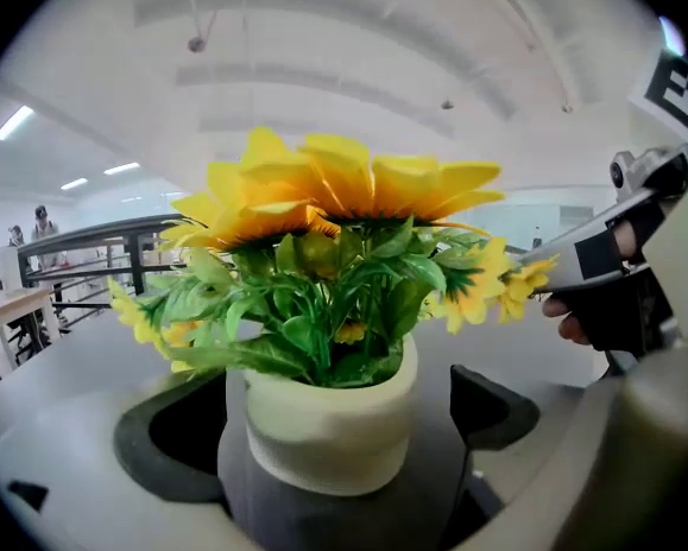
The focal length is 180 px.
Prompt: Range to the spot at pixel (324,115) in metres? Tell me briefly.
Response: Seen from the camera, the spot at pixel (324,115) lies at a depth of 3.02 m.

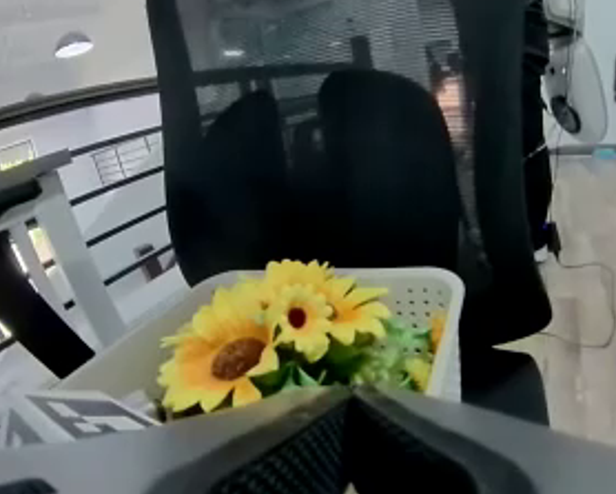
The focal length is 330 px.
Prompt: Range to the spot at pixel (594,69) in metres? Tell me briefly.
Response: Seen from the camera, the spot at pixel (594,69) lies at a depth of 0.78 m.

